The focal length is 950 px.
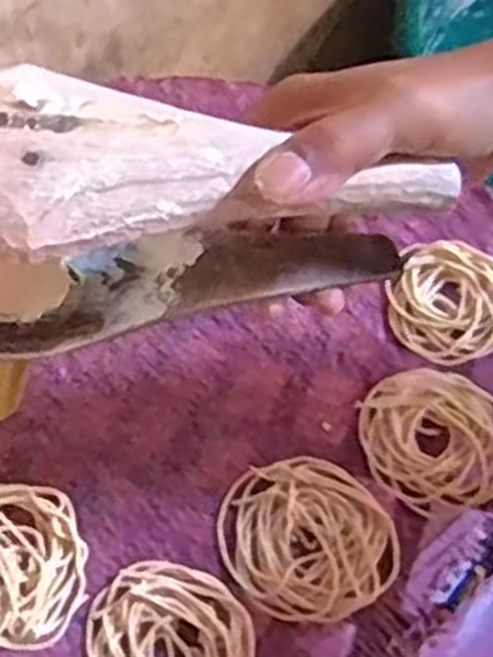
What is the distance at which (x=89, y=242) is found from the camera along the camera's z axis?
0.279 meters

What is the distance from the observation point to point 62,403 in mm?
472

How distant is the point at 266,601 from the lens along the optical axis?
1.388ft

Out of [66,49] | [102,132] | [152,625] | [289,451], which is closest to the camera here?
[102,132]

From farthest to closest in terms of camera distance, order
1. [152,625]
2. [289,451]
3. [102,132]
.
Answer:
[289,451] > [152,625] > [102,132]

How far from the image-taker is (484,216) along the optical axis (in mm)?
511

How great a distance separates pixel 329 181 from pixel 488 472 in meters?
0.209

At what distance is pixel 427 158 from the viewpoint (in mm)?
328

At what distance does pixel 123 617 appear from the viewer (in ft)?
1.372

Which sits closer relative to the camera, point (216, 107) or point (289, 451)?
point (289, 451)

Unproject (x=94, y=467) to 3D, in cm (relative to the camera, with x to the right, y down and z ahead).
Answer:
(-7.3, 6.6, 45.3)

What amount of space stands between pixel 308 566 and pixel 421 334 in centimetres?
13.2

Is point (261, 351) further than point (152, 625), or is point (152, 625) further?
point (261, 351)

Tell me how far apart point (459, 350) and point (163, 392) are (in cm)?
14.9

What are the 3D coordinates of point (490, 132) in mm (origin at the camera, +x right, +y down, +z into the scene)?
(84, -68, 334)

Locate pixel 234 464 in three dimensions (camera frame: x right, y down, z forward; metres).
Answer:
(-0.006, 0.065, 0.458)

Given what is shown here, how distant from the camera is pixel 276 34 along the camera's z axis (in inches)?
28.25

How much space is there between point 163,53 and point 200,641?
0.378 meters

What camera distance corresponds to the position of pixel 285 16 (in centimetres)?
71.3

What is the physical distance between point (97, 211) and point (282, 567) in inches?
8.41

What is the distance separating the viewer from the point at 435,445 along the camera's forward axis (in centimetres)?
46.3

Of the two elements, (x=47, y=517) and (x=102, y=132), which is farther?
(x=47, y=517)

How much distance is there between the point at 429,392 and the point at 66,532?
0.184 metres
